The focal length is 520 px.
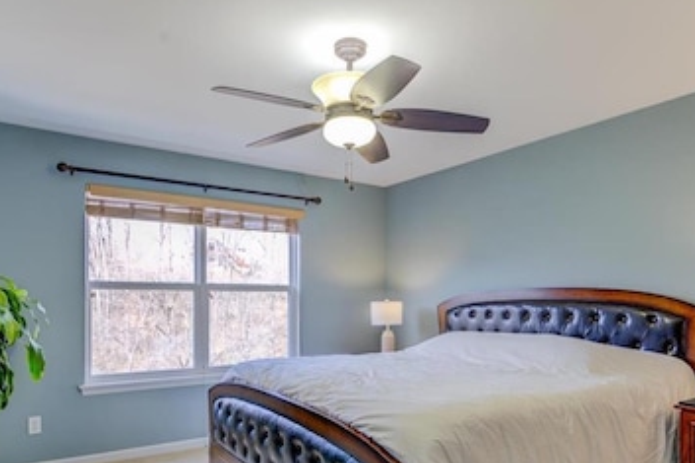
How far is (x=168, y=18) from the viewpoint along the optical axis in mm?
2383

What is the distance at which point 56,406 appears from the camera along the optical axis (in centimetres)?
361

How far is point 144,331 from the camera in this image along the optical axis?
4.13 meters

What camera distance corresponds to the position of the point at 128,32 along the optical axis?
2.50 metres

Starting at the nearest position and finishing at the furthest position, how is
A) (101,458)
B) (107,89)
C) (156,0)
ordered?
(156,0), (107,89), (101,458)

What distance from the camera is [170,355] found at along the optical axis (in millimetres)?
4211

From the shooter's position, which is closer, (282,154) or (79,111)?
(79,111)

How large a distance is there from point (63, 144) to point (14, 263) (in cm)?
93

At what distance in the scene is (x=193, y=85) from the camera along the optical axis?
3069mm

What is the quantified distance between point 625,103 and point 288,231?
2.84m

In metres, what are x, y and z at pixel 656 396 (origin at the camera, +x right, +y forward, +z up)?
(1.59, 2.58, -0.86)

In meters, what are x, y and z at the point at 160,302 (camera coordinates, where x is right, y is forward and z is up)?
(-1.55, 4.23, -0.60)

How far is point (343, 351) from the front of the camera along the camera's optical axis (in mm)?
5114

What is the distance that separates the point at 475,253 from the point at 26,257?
349cm

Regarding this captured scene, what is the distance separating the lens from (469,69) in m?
2.84

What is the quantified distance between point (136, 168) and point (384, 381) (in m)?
2.74

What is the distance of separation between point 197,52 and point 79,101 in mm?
1136

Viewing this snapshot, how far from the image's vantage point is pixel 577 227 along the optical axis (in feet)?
12.3

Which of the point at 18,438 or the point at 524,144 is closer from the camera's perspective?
the point at 18,438

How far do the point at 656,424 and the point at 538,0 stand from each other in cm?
206

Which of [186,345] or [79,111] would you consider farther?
[186,345]

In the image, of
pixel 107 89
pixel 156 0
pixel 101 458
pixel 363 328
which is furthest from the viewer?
pixel 363 328

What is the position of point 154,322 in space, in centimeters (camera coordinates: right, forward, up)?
(-159, 418, -76)
